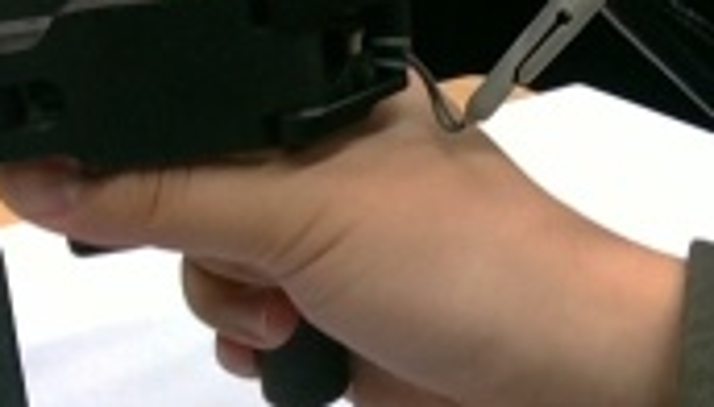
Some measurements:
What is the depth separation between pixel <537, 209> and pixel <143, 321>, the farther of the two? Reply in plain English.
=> Compared with pixel <537, 209>, pixel <143, 321> is farther from the lens by 7.7 inches.
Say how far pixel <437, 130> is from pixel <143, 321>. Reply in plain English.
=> The distance separating pixel <437, 130> and pixel <143, 321> is roughly 8.9 inches.
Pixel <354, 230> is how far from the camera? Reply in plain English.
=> The camera is separated from pixel <354, 230> by 7.0 inches.
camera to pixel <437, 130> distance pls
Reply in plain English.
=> The camera's distance to pixel <437, 130> comes out to 7.7 inches.
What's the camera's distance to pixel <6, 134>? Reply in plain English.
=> The distance between the lens and pixel <6, 134> is 6.4 inches.
